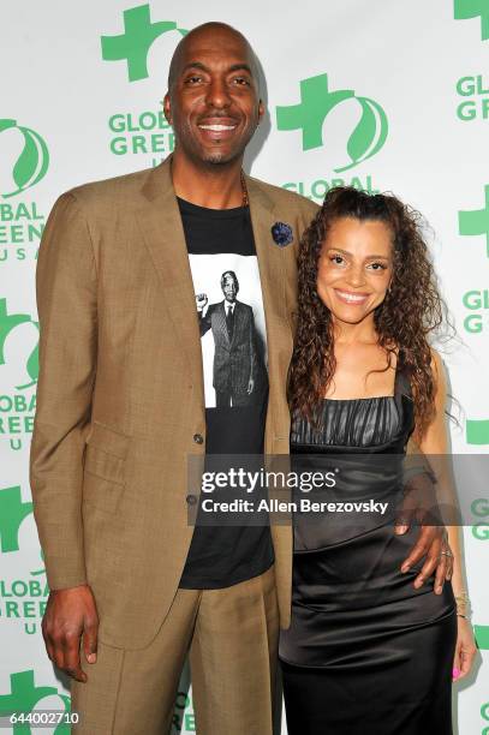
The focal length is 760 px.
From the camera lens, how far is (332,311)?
199cm

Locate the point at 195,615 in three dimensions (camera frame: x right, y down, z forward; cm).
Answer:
(-12, 61, 187)

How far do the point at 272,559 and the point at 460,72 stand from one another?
165cm

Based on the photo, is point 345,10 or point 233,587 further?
point 345,10

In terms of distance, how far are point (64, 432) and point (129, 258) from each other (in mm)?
436

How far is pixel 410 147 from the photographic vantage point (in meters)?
2.50

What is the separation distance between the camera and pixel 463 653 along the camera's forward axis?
6.71 feet

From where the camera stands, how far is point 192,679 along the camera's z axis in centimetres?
201

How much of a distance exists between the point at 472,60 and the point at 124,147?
3.84 ft

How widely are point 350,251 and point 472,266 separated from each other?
2.55ft

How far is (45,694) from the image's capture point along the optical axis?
2836 mm

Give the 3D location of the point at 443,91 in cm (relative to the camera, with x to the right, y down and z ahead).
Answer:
(65, -89, 246)

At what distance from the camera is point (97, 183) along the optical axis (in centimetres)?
186

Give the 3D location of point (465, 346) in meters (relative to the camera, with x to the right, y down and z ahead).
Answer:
(0.75, -0.07, 2.58)

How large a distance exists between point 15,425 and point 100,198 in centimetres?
118

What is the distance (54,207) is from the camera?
1846 mm

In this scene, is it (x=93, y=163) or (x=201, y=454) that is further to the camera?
(x=93, y=163)

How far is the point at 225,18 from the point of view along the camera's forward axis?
2486 mm

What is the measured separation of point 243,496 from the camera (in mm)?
1865

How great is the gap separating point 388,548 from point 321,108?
4.73 feet

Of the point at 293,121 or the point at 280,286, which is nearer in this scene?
the point at 280,286
